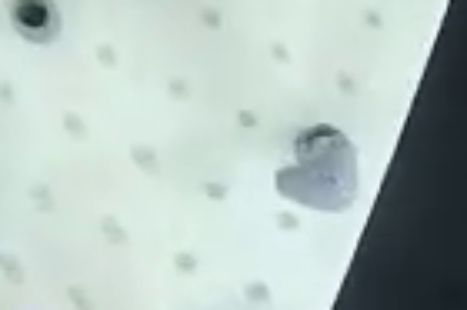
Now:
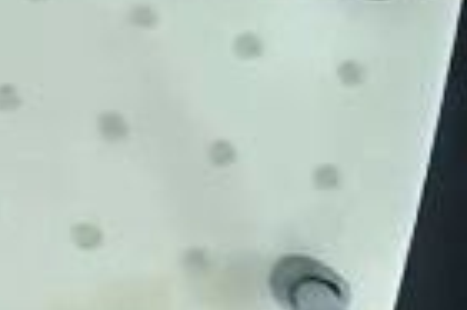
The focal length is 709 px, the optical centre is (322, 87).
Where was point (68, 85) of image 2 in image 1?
out of view
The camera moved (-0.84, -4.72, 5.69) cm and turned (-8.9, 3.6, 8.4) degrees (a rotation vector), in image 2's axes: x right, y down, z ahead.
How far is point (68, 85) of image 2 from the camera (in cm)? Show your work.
Match in image 1: out of view, so can't triangulate
Depth ~ 11.9 cm
